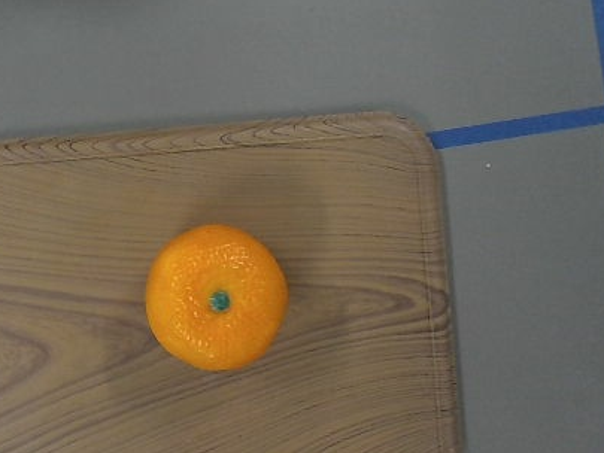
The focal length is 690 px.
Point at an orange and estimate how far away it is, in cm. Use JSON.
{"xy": [215, 289], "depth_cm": 32.0}
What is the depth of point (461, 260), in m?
0.39
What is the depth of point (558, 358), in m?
0.39
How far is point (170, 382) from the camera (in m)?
0.37
